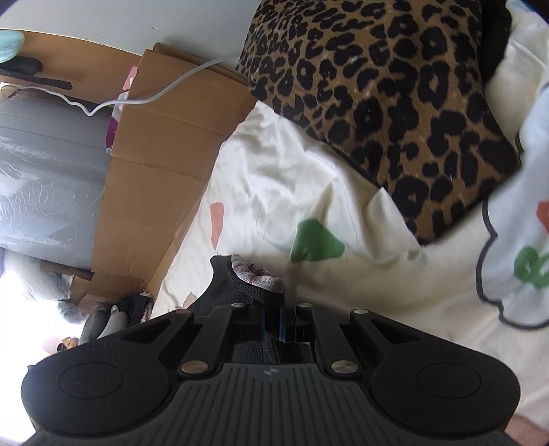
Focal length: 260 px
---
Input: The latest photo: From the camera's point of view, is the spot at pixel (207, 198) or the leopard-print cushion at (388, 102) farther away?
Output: the spot at pixel (207, 198)
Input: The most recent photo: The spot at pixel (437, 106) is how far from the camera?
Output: 12.3 cm
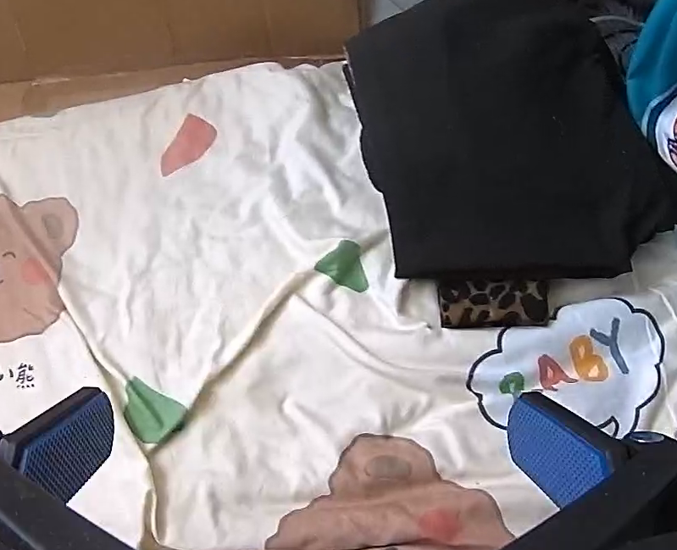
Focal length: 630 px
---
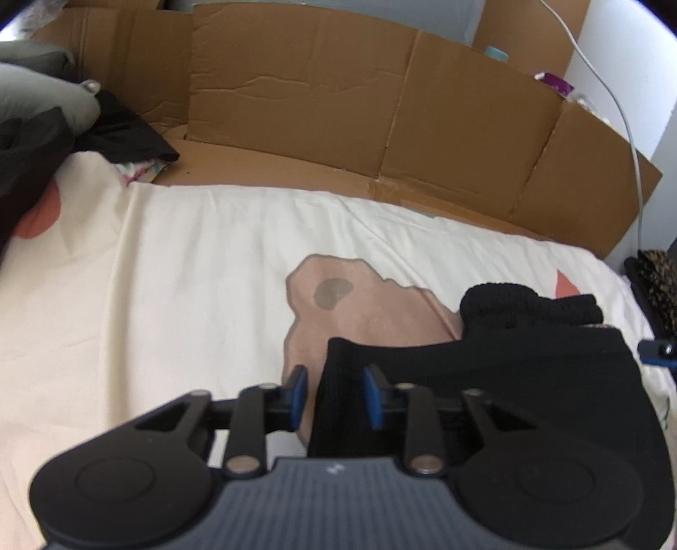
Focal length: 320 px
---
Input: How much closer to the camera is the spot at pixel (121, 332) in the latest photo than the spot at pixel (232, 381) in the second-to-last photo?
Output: 35.4 cm
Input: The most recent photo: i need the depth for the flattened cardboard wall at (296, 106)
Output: 35.2 cm
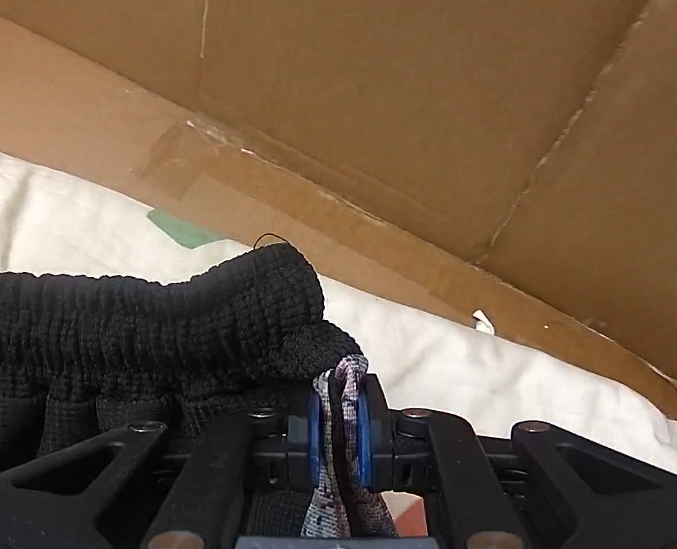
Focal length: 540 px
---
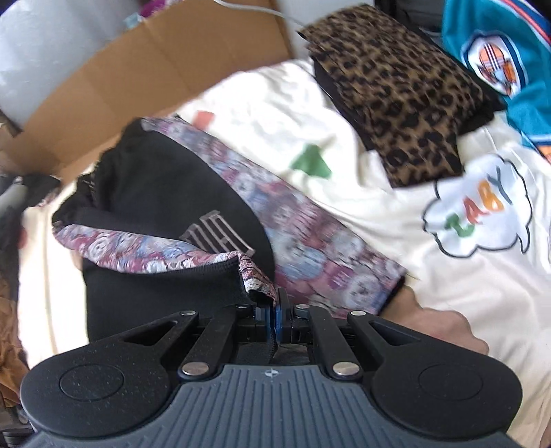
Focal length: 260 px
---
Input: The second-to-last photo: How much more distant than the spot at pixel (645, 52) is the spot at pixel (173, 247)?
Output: 10.2 cm
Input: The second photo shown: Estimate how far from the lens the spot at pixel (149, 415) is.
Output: 49.3 cm
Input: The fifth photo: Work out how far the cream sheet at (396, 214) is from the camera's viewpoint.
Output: 24.1 cm
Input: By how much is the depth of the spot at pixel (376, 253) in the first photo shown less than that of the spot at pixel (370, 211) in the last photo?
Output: 6.8 cm
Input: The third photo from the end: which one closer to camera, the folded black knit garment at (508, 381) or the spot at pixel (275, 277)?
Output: the folded black knit garment at (508, 381)
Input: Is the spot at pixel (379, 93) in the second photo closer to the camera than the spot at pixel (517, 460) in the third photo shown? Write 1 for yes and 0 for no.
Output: 0
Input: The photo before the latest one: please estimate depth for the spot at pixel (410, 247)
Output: 32.5 cm
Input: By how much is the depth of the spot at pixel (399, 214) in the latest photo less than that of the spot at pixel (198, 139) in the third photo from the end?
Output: 15.2 cm
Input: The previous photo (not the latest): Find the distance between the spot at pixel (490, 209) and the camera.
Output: 28.8 cm
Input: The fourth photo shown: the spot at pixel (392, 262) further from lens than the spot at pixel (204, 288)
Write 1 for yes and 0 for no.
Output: 1
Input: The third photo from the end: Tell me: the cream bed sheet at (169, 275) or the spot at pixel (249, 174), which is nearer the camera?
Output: the cream bed sheet at (169, 275)
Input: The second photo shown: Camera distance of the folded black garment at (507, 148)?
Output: 51.2 cm
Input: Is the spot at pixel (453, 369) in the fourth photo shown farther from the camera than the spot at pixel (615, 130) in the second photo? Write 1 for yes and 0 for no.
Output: 0
